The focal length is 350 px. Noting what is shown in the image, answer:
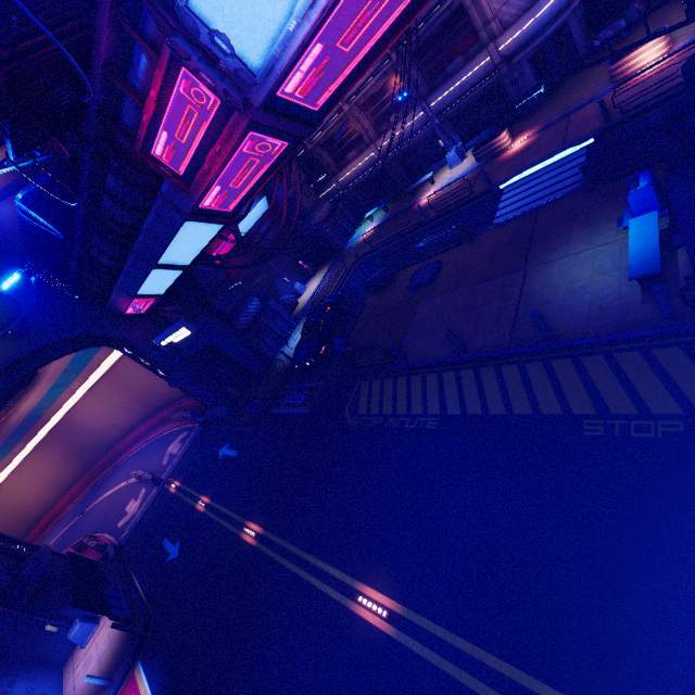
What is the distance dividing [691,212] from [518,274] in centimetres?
583

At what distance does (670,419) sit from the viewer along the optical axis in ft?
23.6

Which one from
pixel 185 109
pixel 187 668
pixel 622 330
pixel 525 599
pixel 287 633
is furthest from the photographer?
pixel 187 668

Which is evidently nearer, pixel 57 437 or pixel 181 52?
pixel 181 52

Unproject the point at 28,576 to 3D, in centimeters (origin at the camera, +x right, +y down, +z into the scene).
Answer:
(-1644, 1179, 1792)

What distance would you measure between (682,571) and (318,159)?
33562 mm

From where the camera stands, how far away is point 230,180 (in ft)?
31.9

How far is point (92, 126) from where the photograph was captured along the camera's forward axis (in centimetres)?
927

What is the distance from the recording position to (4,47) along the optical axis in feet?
18.9

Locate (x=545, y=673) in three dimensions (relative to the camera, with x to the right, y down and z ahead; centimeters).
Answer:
(349, 575, 612)

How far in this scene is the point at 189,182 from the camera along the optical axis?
30.8 feet

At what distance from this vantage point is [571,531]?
7152 mm

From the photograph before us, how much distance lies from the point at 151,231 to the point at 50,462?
1810 inches

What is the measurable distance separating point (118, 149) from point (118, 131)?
0.92 meters

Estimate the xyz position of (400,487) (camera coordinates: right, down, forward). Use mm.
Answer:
(1644, 4354, 10844)

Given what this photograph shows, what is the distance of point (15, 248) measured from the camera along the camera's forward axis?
1970 cm

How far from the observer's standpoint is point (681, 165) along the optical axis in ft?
25.0

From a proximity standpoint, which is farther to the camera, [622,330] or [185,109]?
[622,330]

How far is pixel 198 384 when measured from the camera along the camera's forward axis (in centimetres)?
2448

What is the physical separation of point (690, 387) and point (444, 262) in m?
11.6

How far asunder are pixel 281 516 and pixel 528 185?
62.2 ft

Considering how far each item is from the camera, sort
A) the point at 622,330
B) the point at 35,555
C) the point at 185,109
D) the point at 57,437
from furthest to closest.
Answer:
the point at 57,437 → the point at 35,555 → the point at 622,330 → the point at 185,109

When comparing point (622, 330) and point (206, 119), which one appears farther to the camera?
point (622, 330)
